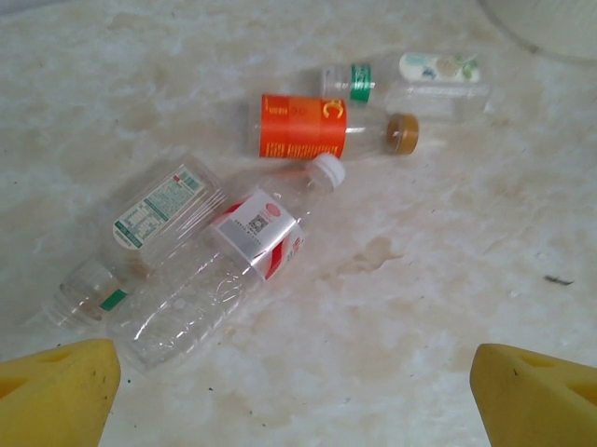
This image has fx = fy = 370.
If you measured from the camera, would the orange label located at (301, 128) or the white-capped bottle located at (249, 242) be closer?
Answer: the white-capped bottle
